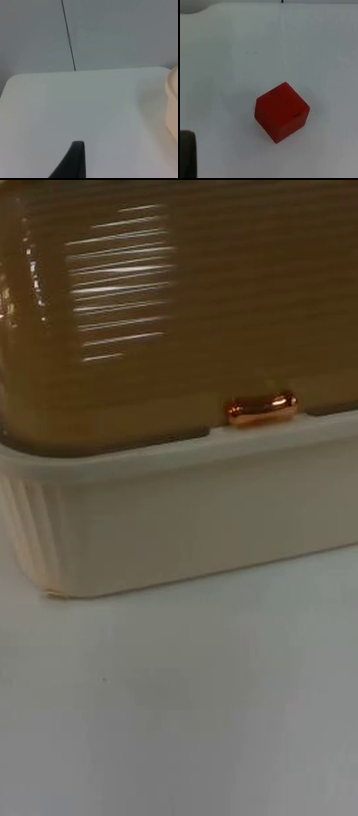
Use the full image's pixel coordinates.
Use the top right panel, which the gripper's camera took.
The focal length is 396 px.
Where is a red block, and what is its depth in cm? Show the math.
Position in the image: (281, 111)
Endpoints: (266, 92), (297, 130)
Apparent size = √((297 - 266)² + (130 - 92)²) = 49 px
Physical size ≈ 6.7 cm
Depth = focal length · physical size / apparent size = 396 · 6.7 / 49 = 54.1 cm
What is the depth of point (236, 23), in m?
0.69
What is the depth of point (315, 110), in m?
0.57
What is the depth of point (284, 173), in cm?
51.1
